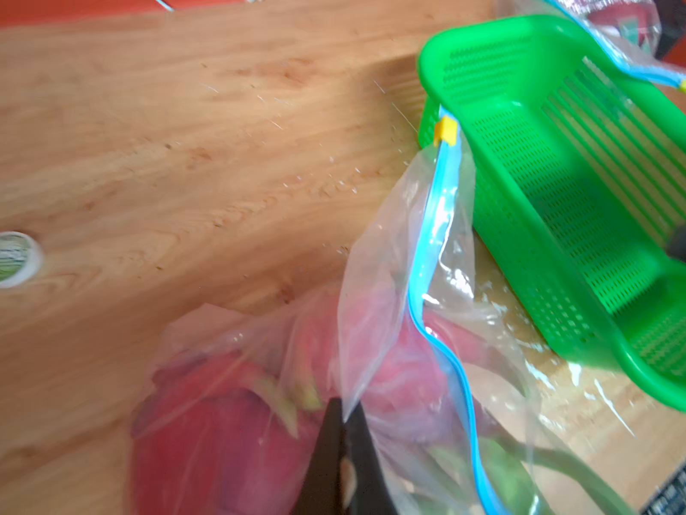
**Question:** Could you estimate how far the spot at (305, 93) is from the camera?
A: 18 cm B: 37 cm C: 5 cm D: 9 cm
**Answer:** B

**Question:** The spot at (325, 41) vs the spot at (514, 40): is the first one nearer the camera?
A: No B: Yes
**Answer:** A

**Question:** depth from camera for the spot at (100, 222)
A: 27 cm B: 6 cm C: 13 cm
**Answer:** A

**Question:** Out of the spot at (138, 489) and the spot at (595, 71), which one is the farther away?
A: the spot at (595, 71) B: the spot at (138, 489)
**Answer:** A

